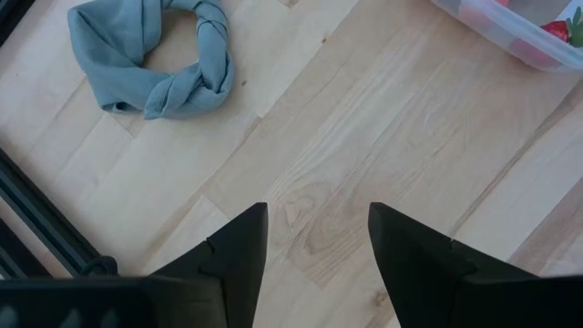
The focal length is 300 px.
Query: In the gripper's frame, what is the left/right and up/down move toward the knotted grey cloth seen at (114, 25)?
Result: Left: 18.2 centimetres; up: 8.7 centimetres.
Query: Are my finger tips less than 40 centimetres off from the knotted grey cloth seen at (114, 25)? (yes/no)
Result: Yes.
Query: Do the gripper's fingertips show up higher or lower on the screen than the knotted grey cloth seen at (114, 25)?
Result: Lower.
